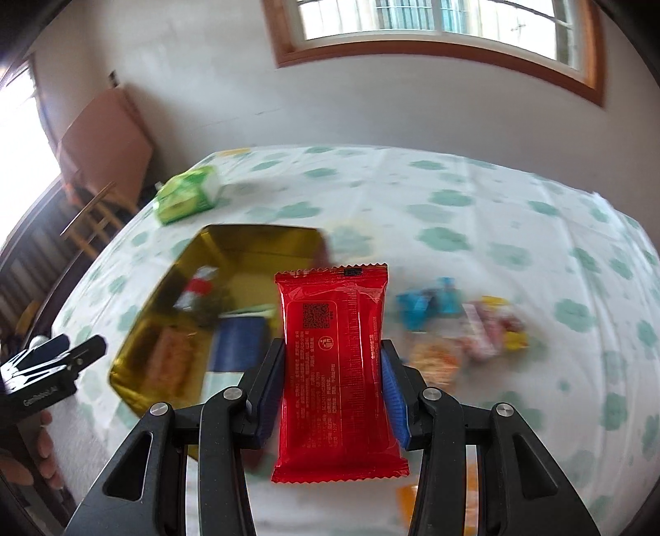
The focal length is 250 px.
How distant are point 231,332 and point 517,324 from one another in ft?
0.863

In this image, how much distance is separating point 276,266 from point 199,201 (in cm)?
24.7

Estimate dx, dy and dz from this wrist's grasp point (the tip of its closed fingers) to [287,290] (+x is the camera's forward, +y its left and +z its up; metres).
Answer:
(0.003, 0.024, 0.031)

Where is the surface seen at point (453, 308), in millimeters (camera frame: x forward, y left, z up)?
(201, -106, -25)

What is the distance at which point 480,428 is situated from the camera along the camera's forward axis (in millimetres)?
61

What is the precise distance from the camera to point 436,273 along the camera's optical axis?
0.255 meters

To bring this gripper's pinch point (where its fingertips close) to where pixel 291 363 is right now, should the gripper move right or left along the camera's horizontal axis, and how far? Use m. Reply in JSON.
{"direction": "left", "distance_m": 0.019}

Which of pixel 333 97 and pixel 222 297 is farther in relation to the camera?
pixel 333 97

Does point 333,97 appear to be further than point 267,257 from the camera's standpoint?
Yes

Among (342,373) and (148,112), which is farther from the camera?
(148,112)

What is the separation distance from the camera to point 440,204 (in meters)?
0.329

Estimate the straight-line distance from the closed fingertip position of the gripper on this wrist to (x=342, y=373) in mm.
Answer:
25

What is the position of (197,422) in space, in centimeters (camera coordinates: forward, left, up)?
(6.5, 4.3, -4.7)

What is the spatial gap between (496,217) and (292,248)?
283 mm

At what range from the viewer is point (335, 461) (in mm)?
85

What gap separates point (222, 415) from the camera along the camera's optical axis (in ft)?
0.212

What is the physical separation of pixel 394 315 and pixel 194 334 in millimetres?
214

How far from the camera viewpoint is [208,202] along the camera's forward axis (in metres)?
0.419

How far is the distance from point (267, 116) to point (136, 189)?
1.377 m

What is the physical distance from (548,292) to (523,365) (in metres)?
0.103

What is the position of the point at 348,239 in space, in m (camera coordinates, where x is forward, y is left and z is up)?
(0.311, -0.021, 0.050)

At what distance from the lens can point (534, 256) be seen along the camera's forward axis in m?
0.244

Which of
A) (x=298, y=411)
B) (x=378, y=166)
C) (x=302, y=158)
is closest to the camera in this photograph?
(x=298, y=411)

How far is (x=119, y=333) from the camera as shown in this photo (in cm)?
27.3

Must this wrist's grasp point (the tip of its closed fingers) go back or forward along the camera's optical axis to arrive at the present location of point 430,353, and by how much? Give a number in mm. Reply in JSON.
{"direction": "forward", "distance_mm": 44}

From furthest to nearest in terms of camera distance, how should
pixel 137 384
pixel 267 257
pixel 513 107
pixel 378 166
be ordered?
pixel 513 107, pixel 378 166, pixel 267 257, pixel 137 384

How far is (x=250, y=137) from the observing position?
4.268ft
